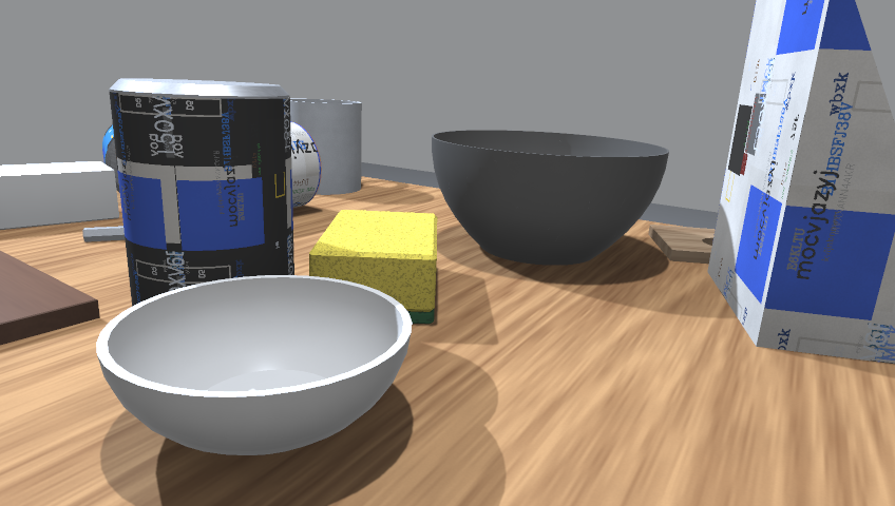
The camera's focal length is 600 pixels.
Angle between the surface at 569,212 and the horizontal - 67 deg
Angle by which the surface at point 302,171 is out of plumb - 1 deg
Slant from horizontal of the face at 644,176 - 82 deg
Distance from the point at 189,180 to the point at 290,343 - 7.7 centimeters
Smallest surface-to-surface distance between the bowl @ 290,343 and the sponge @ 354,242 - 3.6 centimeters
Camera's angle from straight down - 74 deg
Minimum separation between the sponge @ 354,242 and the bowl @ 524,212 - 2.2 centimeters
